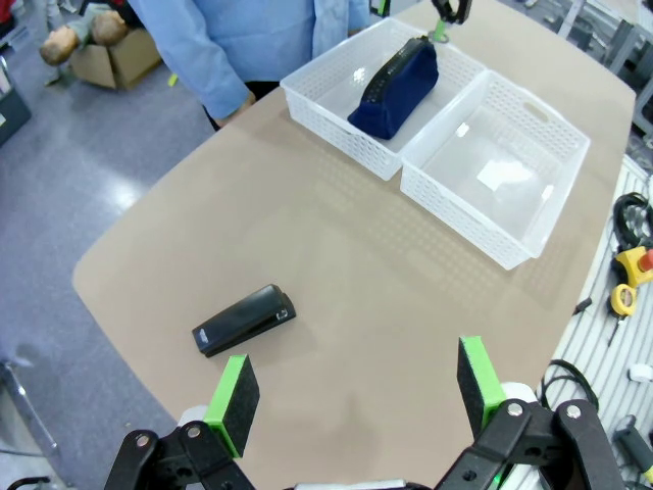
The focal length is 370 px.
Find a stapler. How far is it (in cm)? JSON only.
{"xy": [245, 320], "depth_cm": 39.0}
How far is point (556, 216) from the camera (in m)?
0.424
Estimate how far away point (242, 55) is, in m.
0.630
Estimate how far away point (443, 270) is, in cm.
47.1
